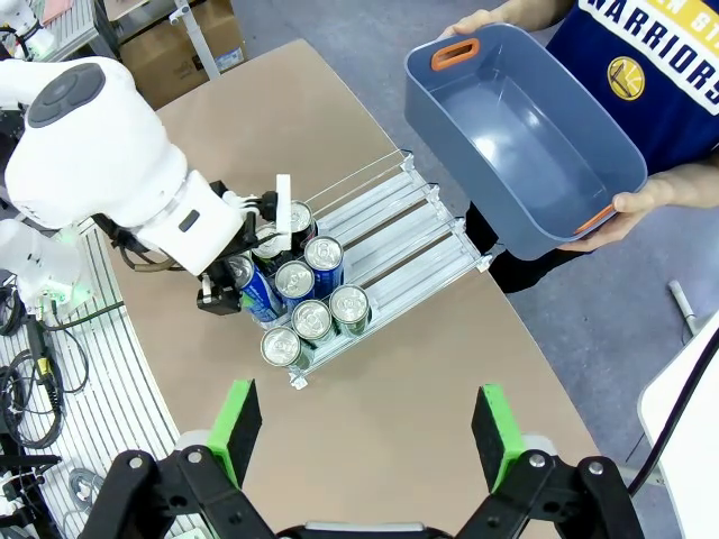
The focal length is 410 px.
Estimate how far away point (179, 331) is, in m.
0.66
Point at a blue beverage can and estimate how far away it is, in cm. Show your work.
Location: (322, 252)
Opposite edges: (311, 267), (343, 267)
Span in pixels = 343 − 311 = 32 px
True span ≈ 4.3 cm
Depth = focal length × true span / span in pixels = 410 × 4.3 / 32 = 55.1 cm
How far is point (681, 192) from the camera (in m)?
0.40
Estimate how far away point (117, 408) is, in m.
0.75
